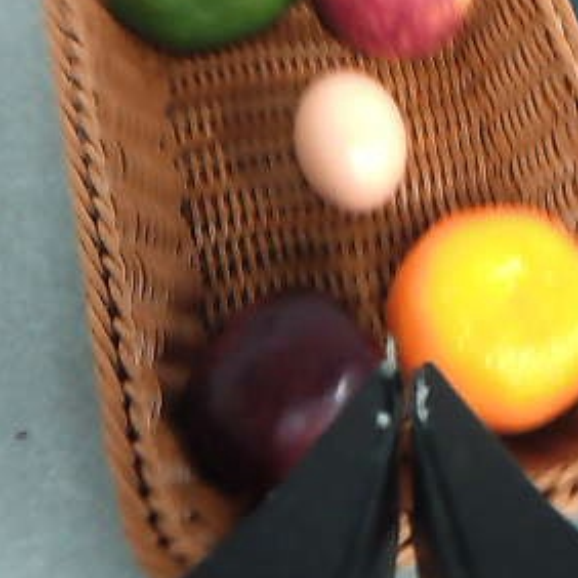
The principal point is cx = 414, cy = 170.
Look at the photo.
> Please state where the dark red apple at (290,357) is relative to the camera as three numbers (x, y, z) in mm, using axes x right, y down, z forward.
(-38, 58, 287)
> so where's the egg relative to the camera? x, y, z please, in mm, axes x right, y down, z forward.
(-24, -13, 350)
